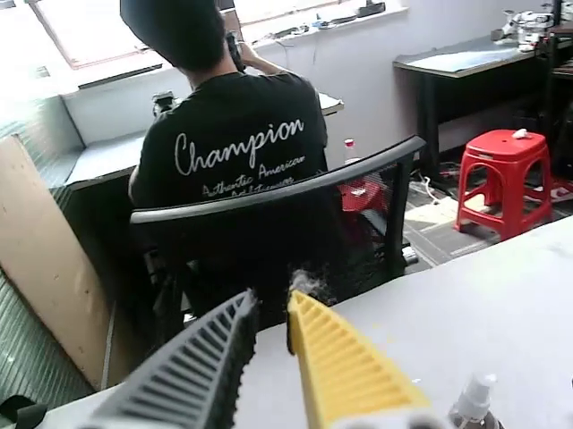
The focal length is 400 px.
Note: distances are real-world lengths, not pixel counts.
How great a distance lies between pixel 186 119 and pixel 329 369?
819mm

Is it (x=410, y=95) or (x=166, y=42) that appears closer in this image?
(x=166, y=42)

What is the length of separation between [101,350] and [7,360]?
1.591ft

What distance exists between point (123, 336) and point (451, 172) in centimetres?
211.5

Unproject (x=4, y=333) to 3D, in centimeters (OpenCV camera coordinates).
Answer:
(-62.6, 26.4, 89.7)

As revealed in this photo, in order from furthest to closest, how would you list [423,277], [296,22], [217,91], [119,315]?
1. [296,22]
2. [119,315]
3. [217,91]
4. [423,277]

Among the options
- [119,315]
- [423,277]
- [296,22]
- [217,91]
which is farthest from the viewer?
[296,22]

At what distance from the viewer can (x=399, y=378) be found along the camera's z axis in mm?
93

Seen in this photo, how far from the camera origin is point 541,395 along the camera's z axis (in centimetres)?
45.0

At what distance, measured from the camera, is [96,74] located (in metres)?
1.92

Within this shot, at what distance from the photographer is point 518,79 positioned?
7.988ft

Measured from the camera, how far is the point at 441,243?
199.4 centimetres

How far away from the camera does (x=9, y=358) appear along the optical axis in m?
0.89

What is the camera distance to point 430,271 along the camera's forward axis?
2.198 ft

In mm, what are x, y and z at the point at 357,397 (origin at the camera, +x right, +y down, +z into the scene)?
(15, 40, 88)

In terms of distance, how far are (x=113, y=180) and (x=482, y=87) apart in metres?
2.11

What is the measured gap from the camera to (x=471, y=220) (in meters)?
2.02

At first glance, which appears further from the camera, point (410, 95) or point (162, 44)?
point (410, 95)

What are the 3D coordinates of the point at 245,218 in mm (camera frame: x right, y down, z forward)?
(-66, 5, 652)

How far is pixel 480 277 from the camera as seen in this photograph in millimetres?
634

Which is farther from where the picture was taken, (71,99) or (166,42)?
(71,99)

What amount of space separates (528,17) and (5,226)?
2.29 meters

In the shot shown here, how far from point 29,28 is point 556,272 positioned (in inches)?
86.34
